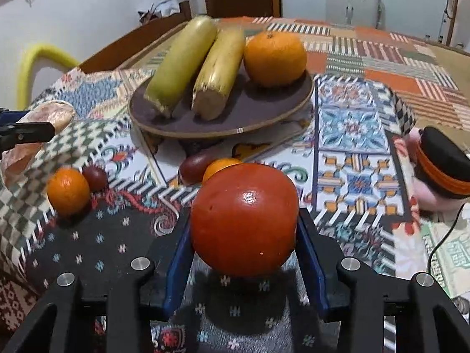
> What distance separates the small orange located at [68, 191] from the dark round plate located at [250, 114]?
approx. 0.170 meters
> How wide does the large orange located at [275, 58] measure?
approx. 0.064 meters
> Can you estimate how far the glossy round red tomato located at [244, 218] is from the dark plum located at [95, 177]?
approx. 0.153 meters
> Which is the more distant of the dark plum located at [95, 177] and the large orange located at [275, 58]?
the large orange
